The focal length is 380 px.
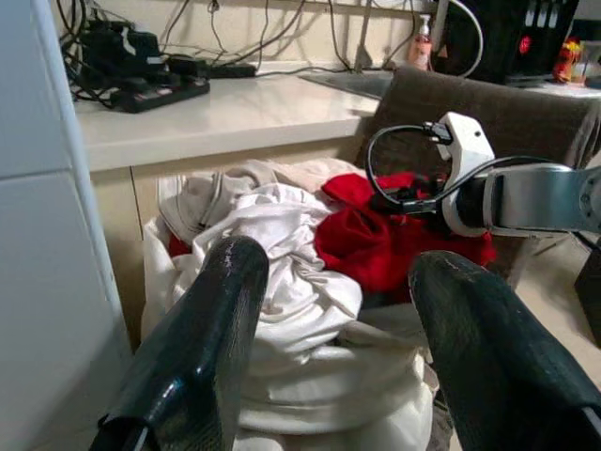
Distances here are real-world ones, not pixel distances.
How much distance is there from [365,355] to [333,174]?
29.9cm

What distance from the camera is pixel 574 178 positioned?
0.276 metres

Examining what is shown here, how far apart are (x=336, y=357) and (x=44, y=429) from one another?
0.287 meters

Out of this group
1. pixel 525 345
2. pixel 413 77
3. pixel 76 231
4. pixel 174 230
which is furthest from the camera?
pixel 413 77

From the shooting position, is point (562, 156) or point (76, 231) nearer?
point (76, 231)

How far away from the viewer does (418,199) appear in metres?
0.351

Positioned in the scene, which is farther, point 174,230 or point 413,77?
point 413,77

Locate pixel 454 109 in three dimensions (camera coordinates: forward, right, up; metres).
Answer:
(0.642, 0.254, 0.196)

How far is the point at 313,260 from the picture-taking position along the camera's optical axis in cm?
34.5

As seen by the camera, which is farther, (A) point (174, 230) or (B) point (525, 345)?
(A) point (174, 230)

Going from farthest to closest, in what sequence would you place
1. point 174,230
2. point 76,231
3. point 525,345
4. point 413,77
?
1. point 413,77
2. point 174,230
3. point 76,231
4. point 525,345

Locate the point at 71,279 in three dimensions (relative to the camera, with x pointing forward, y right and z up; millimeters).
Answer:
(314, -193, -45)

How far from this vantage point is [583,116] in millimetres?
499

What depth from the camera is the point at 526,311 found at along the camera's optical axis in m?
0.069

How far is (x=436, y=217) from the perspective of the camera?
14.31 inches

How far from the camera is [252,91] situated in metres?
0.925

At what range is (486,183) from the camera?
32.2 cm

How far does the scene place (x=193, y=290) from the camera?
2.91 inches

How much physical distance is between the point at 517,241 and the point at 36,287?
0.558 meters

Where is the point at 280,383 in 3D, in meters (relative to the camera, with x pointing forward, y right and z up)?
(0.314, -0.020, -0.131)

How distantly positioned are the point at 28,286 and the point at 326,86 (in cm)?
98.7

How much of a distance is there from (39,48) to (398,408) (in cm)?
40.8

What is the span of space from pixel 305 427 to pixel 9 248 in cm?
26.9
